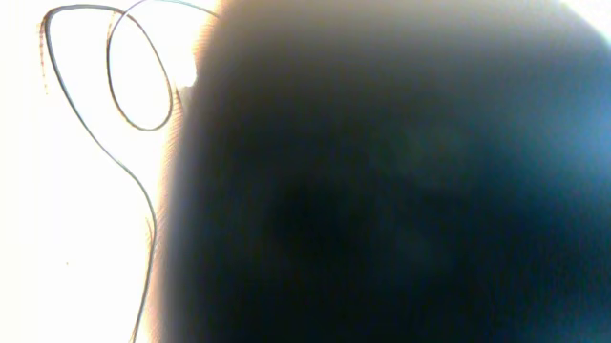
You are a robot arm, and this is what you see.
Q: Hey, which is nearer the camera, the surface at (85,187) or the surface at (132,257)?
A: surface at (85,187)
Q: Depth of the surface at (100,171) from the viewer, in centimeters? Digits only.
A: 39.1
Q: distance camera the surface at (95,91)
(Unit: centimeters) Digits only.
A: 39.2
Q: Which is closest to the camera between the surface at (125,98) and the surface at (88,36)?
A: surface at (88,36)
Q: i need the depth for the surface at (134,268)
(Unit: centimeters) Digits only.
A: 44.1
